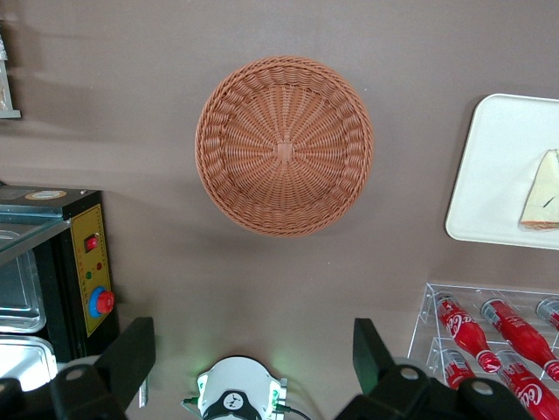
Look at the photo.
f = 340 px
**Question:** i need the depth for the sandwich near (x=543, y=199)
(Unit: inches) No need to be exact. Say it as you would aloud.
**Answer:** Twenty-four inches

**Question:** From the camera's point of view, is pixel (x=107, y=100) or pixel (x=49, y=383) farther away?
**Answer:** Pixel (x=107, y=100)

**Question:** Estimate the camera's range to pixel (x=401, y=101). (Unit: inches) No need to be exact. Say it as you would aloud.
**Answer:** Twenty-three inches

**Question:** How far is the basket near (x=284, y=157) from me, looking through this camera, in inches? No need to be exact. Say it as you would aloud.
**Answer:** Twenty-four inches

